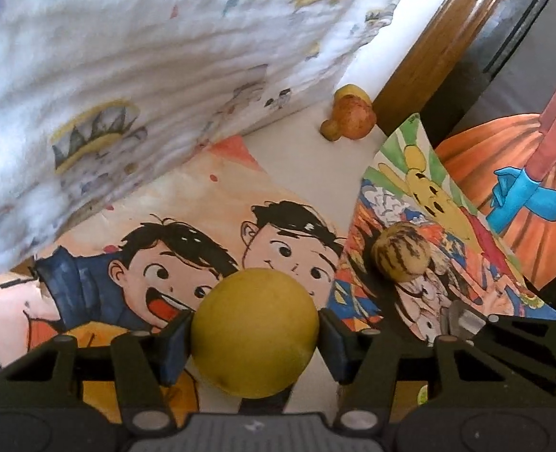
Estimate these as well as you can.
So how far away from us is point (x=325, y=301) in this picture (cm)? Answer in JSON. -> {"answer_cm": 24.1}
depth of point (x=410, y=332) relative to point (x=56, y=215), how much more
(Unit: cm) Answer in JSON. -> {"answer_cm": 16.6}
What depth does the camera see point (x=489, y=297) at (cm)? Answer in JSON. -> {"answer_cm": 37.8}
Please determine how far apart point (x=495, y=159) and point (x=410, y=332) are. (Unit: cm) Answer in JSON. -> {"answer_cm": 68.6}
